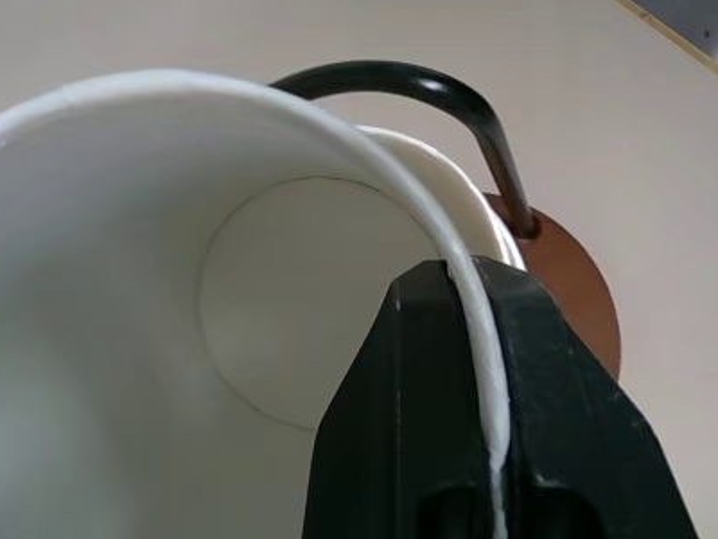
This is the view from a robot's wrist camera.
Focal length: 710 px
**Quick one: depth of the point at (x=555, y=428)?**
Roughly 6.1 centimetres.

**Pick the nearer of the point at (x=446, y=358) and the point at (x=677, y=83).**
The point at (x=446, y=358) is closer.

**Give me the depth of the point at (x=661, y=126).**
About 23.3 centimetres.

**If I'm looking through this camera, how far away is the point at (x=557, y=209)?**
That's 23.9 centimetres.

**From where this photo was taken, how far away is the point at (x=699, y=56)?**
Close to 23.3 centimetres.

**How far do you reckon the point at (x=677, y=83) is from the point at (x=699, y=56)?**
1.2 centimetres

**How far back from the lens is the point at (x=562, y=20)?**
Close to 24.9 centimetres.

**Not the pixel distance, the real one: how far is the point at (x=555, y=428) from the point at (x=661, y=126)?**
It comes to 20.2 centimetres.

